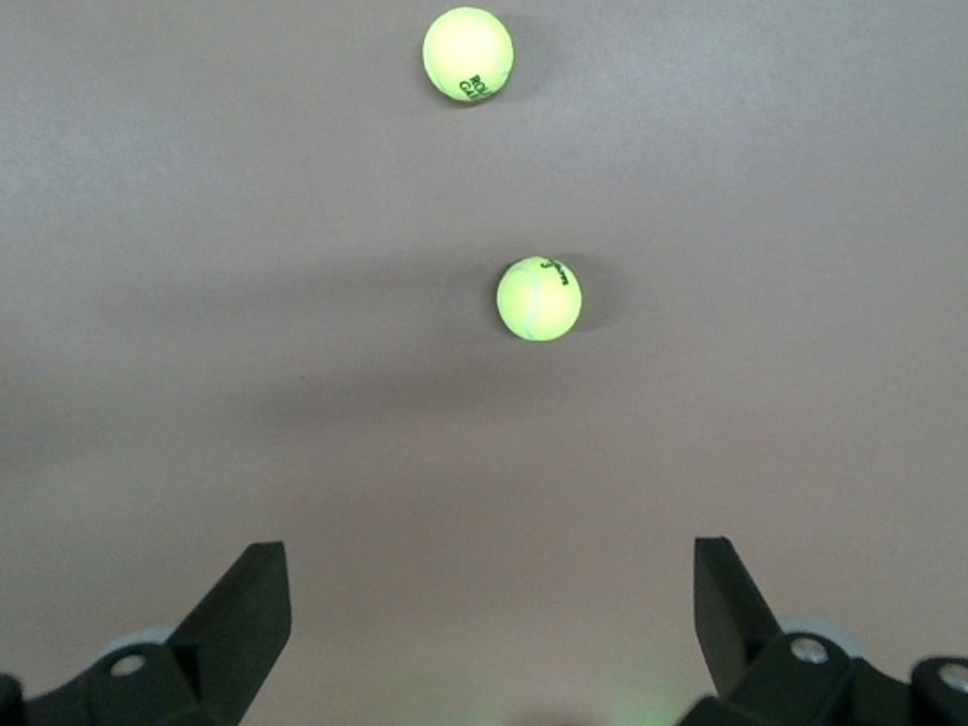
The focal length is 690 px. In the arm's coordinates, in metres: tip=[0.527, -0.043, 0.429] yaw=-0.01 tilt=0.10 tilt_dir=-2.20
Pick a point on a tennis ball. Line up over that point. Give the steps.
Tennis ball: pixel (539, 289)
Where the gripper would land: (545, 284)
Error right in the picture: about -0.004 m
Error up in the picture: about -0.003 m
Picture right, in the arm's axes = (cos(yaw), sin(yaw)) = (cos(-0.01), sin(-0.01)) = (1.000, -0.010)
Picture up, in the arm's axes = (-sin(yaw), cos(yaw)) = (0.010, 1.000)
Move = error right * picture right + error up * picture up = -0.004 * (1.000, -0.010) + (-0.003) * (0.010, 1.000) = (-0.004, -0.003) m
Target = tip + move = (0.527, -0.043) + (-0.004, -0.003) = (0.523, -0.046) m
Distance to move = sqrt((-0.004)^2 + (-0.003)^2) = 0.005 m
Lined up before moving (within 0.02 m)? 0.005 < 0.02, so yes
